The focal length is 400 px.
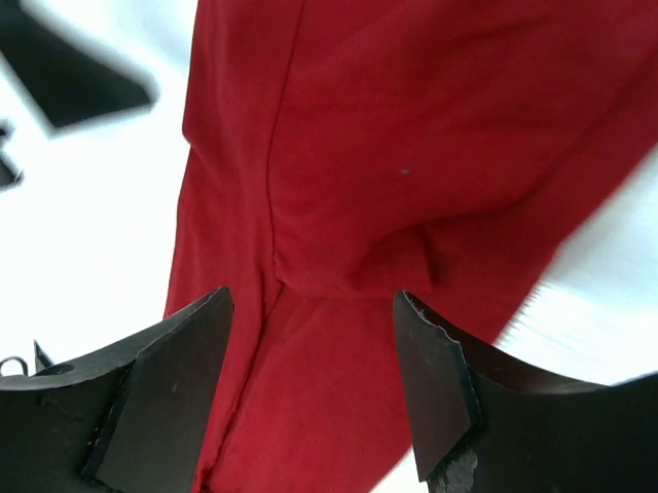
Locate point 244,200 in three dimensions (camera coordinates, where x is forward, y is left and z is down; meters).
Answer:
(0.261, 0.055, -0.034)

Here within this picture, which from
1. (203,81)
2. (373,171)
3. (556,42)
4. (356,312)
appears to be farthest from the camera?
(203,81)

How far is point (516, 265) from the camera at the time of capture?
174 millimetres

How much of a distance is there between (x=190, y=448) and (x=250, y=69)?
0.201m

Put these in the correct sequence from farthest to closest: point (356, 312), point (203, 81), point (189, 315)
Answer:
point (203, 81)
point (356, 312)
point (189, 315)

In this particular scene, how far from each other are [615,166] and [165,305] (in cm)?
34.2

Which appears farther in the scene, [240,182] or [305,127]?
[240,182]

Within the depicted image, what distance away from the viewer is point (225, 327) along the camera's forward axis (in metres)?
0.141

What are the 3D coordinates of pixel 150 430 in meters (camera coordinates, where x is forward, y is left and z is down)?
(0.082, 0.037, 0.037)

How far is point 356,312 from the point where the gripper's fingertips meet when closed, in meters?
0.084

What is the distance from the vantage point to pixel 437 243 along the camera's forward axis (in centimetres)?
19.5

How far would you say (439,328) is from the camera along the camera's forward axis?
0.104 m

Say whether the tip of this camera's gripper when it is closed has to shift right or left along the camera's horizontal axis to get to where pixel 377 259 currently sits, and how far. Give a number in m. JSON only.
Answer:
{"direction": "right", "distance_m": 0.032}

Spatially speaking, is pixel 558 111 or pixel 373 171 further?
pixel 373 171

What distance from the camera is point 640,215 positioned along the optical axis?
0.501 ft

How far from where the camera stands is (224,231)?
282 mm

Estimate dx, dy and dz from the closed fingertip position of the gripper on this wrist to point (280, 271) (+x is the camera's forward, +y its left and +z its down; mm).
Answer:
(102, 24, -5)

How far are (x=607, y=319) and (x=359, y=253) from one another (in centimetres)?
11.6

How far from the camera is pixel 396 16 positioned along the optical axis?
0.181m

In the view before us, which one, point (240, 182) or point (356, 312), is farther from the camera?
point (240, 182)

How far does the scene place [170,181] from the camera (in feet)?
1.074

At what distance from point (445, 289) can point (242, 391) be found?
7.63 inches

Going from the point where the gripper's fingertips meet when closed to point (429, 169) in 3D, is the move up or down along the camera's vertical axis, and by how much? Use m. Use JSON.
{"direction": "up", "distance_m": 0.055}

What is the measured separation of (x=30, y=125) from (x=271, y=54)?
15.90 inches

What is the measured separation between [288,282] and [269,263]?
0.065 feet

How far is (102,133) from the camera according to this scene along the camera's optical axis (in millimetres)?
374

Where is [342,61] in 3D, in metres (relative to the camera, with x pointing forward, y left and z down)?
(0.202, -0.007, -0.096)
